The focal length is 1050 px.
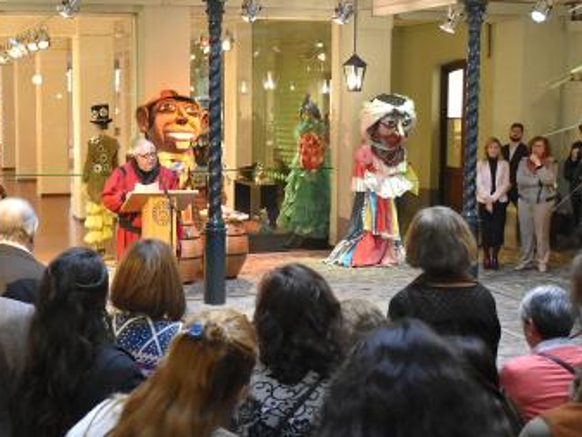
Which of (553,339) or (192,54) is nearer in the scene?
(553,339)

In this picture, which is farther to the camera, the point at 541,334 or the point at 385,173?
the point at 385,173

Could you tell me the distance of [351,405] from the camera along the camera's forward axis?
5.64 feet

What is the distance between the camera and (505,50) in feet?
43.6

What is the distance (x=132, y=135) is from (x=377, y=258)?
326 cm

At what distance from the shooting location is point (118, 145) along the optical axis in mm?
12044

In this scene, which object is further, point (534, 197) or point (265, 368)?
point (534, 197)

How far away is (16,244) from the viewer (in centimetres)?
387

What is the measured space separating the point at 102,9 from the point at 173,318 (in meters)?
9.11

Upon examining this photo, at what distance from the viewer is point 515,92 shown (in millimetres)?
13087

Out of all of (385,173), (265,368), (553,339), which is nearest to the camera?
(265,368)

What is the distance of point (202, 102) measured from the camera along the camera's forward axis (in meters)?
13.3

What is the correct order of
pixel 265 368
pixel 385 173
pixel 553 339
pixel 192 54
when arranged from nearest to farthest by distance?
pixel 265 368, pixel 553 339, pixel 385 173, pixel 192 54

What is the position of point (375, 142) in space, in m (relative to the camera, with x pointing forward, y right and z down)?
(11.09, 0.88, -0.80)

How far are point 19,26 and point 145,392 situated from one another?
46.3ft

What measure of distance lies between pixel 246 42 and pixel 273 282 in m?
11.1

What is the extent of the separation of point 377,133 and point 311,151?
1.23 metres

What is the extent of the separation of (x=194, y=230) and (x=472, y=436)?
8303 mm

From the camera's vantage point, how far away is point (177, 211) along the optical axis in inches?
384

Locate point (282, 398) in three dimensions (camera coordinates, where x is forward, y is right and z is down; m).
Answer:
(2.44, -0.02, 0.41)

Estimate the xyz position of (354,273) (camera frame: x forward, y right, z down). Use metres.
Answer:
(10.81, 0.64, 0.56)

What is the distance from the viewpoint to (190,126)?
33.9 ft

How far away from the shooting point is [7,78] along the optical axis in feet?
67.7
